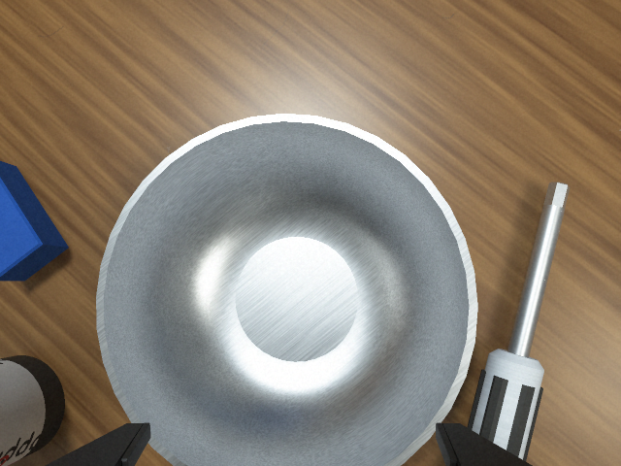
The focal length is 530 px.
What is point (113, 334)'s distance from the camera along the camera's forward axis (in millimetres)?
201

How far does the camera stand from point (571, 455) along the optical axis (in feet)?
0.713

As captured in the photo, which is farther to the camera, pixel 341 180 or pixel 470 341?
pixel 341 180

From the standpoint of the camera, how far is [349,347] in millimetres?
228

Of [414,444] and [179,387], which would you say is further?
[179,387]

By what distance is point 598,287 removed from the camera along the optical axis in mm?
223

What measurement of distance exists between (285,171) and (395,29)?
0.087 metres

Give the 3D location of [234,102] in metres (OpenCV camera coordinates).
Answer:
(-0.036, -0.062, 0.250)

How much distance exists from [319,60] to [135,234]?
0.116 m

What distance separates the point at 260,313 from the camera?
234 mm

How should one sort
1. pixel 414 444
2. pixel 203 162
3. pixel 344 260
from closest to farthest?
pixel 414 444 → pixel 203 162 → pixel 344 260

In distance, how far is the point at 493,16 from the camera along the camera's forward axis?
0.784ft

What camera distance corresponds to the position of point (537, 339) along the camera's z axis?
8.79 inches

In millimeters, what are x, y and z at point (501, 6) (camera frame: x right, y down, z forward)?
(87, -103, 239)

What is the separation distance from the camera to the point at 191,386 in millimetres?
219

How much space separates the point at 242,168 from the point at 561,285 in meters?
0.145

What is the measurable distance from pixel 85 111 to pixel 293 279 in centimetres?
13.3
